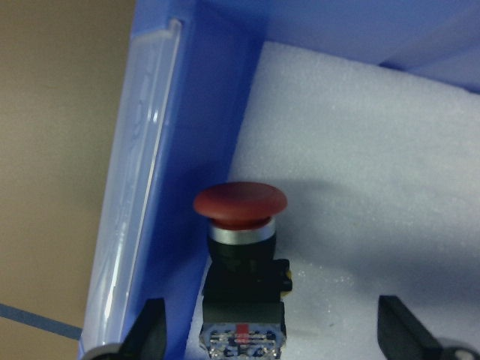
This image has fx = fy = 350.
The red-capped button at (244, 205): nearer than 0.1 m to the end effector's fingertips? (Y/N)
Y

